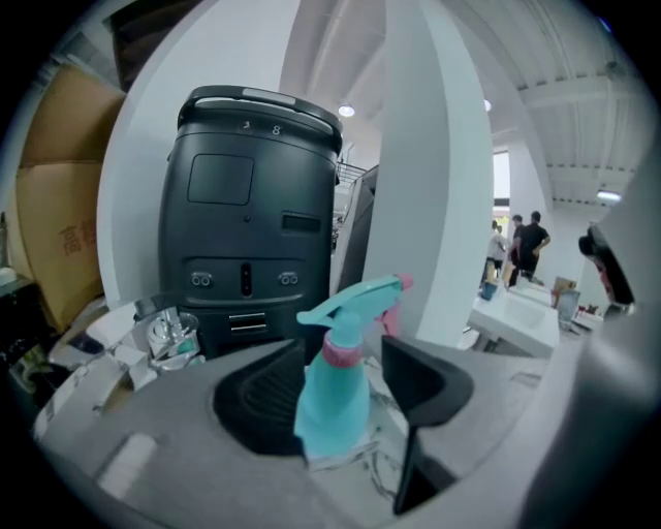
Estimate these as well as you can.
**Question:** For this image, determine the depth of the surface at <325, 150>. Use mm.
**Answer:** Roughly 406 millimeters

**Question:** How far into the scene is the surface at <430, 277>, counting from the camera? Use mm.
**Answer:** Roughly 258 millimeters

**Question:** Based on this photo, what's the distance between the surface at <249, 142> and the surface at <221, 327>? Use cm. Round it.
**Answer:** Roughly 49 centimeters

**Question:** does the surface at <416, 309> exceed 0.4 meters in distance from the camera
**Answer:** No

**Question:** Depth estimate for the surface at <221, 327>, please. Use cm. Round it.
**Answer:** Roughly 35 centimeters

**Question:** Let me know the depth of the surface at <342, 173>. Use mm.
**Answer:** Roughly 5177 millimeters

